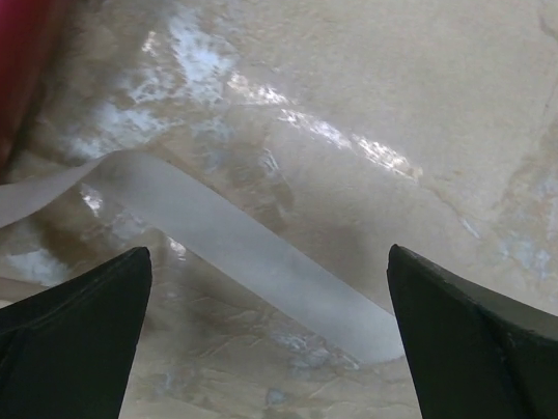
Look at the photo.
<question>The beige ribbon near (x=150, y=187), left of the hand or right of it?</question>
<answer>left</answer>
<question>Tell me how far into the scene the beige ribbon near (x=150, y=187) sits, measured from the camera. I need it in inches.</question>
<answer>6.2</answer>
